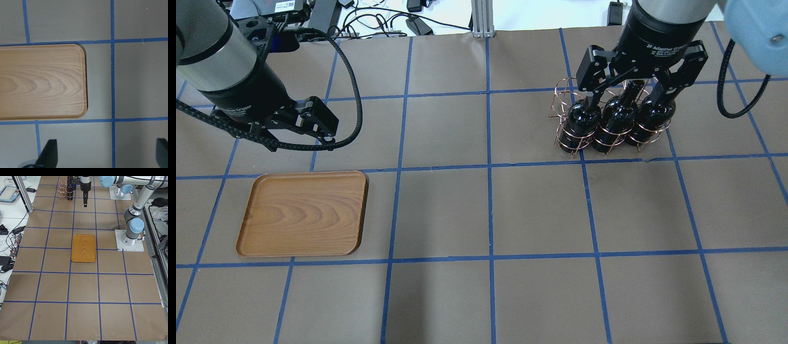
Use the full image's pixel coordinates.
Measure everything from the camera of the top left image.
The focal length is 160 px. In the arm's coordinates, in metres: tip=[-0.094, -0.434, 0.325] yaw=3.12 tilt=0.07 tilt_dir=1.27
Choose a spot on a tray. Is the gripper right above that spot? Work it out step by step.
Tray: pixel (32, 82)
Where the gripper would land: (99, 84)
Gap right in the picture ≈ -0.200 m
Gap up in the picture ≈ 0.009 m
Picture right, in the arm's axes = (cos(yaw), sin(yaw)) = (cos(3.12), sin(3.12)) = (-1.000, 0.022)
Picture up, in the arm's axes = (-sin(yaw), cos(yaw)) = (-0.022, -1.000)
Move = gap right × picture right + gap up × picture up = -0.200 × (-1.000, 0.022) + 0.009 × (-0.022, -1.000) = (0.200, -0.013) m
New position = tip + move = (-0.094, -0.434) + (0.200, -0.013) = (0.106, -0.447) m
Length of the move = √(0.200² + (-0.013)²) = 0.200 m
Lined up (within 0.02 m)? 0.200 ≥ 0.02, so no
